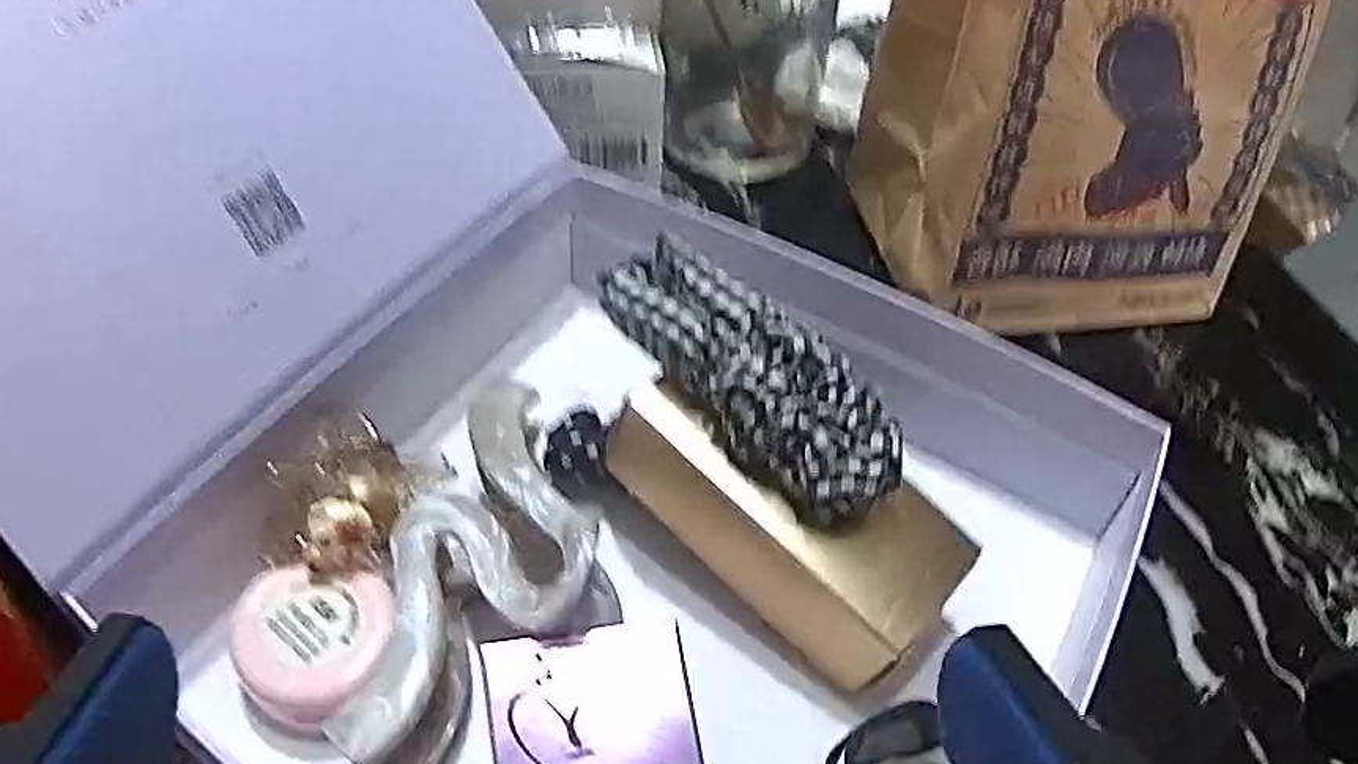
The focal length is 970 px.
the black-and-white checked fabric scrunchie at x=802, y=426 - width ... 3.3 cm
